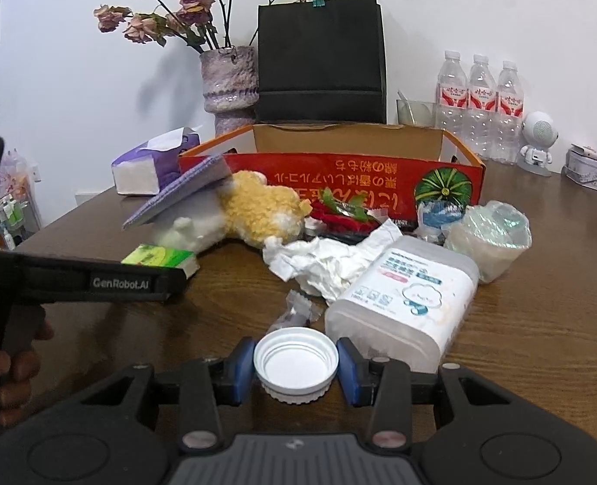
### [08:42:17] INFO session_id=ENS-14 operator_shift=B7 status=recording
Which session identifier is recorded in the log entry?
The session identifier recorded in the log entry is ENS-14.

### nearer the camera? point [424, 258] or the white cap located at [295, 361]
Closer: the white cap located at [295, 361]

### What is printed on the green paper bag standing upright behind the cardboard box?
The bag is black, with no visible print.

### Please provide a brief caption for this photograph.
Robotic gripper at a cluttered table

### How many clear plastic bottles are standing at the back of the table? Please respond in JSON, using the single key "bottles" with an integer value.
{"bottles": 3}

